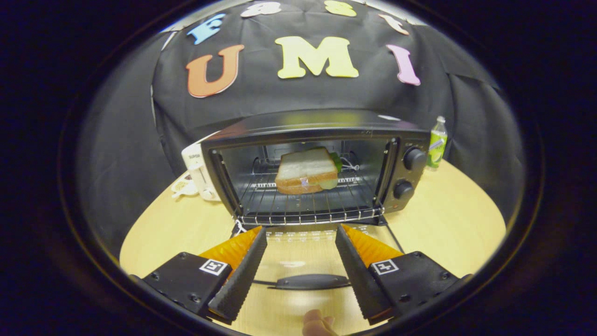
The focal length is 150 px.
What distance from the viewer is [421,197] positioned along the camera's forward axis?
297 mm

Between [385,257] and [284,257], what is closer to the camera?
[385,257]

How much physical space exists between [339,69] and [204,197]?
0.752m

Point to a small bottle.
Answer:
(437, 142)

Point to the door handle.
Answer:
(310, 281)

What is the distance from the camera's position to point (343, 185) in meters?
0.322

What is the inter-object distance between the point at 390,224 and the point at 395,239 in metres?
0.045

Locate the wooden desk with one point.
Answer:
(447, 224)

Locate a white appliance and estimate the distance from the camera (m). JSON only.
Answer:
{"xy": [198, 170], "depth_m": 0.284}

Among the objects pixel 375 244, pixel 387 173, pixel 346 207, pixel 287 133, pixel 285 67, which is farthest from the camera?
pixel 285 67

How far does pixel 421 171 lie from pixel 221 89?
766mm

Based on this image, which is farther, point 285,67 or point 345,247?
point 285,67

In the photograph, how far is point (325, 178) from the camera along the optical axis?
0.789ft

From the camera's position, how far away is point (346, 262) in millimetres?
97

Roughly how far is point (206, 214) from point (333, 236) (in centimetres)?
30.4

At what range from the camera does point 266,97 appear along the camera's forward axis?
1.781 ft

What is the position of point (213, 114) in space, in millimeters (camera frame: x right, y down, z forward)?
(-400, -289, 544)

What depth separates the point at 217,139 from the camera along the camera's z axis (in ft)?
0.571

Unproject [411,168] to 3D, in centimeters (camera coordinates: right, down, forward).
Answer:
(16.2, -0.3, 18.2)

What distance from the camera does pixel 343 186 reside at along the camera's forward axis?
319mm

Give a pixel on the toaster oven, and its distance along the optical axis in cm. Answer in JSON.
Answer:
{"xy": [298, 126], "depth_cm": 18.1}

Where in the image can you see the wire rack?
(308, 205)

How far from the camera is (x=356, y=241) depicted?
0.106m
